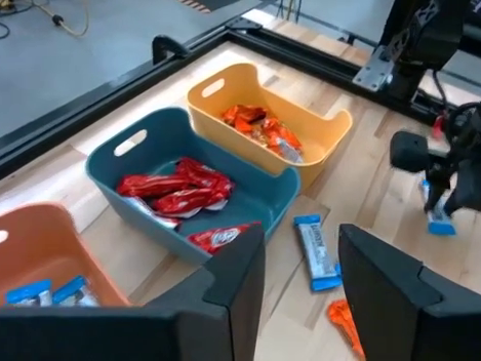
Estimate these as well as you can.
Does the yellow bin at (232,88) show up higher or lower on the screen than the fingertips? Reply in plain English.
The yellow bin at (232,88) is higher in the photo.
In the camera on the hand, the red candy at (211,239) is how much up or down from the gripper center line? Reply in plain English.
The TCP, moving up or down in the tool frame to center on the red candy at (211,239), needs to go 0.130 meters down.
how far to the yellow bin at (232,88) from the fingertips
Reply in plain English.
Measured at the fingertips, my distance to the yellow bin is 0.433 meters.
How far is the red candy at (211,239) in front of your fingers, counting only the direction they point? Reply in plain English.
Counting only the direction the gripper points, the red candy at (211,239) is ahead of the jaw tips by 0.223 meters.
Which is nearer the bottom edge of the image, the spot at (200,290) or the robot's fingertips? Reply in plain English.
The spot at (200,290) is nearer the bottom of the image than the robot's fingertips.
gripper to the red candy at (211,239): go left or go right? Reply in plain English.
Relative to my fingers, the red candy at (211,239) is on my left.
